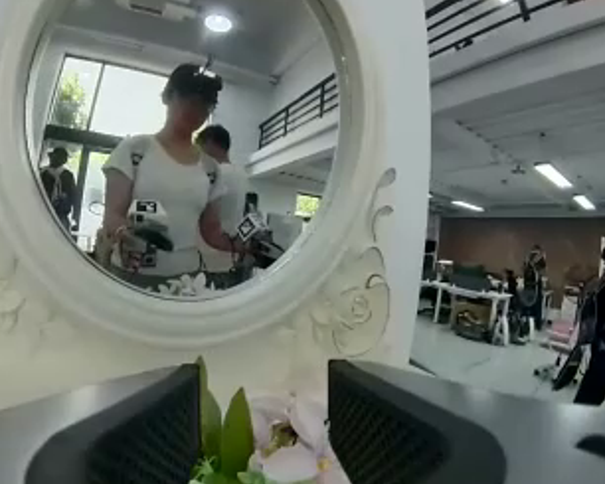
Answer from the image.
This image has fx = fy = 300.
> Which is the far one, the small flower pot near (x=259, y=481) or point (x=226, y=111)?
Point (x=226, y=111) is deeper.
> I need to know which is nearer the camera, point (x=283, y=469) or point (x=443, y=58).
That would be point (x=283, y=469).
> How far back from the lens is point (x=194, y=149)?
34.5cm, roughly.
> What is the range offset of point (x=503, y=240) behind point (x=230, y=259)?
Looks like 467.5cm.
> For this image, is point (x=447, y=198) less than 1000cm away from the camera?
Yes.
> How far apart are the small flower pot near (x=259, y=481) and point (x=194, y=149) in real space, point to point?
That's roughly 34.2cm.
